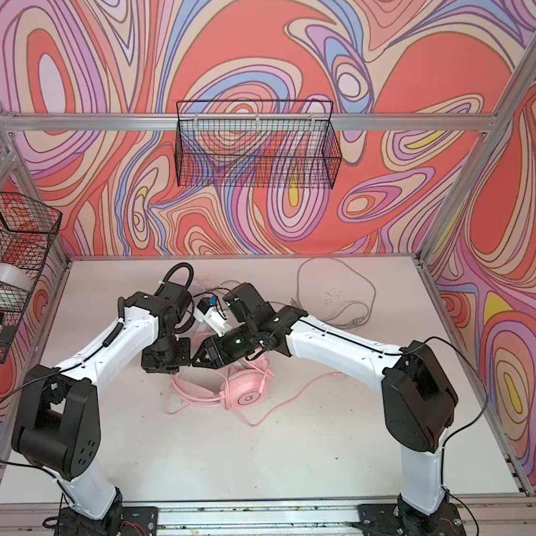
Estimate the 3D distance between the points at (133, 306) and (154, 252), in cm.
66.1
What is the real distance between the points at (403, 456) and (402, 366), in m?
0.168
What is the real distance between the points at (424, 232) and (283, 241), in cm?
45.7
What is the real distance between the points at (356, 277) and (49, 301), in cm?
96.8
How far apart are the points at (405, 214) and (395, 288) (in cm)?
23.4
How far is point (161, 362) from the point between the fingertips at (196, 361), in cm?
9.5
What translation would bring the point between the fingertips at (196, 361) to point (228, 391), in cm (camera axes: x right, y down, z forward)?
7.1, 5.1, -5.7
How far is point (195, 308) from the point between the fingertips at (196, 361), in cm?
12.7
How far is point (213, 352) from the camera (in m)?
0.745
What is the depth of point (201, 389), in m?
0.800
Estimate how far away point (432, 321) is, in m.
1.091
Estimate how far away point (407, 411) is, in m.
0.492
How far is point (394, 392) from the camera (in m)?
0.489
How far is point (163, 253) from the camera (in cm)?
127.2
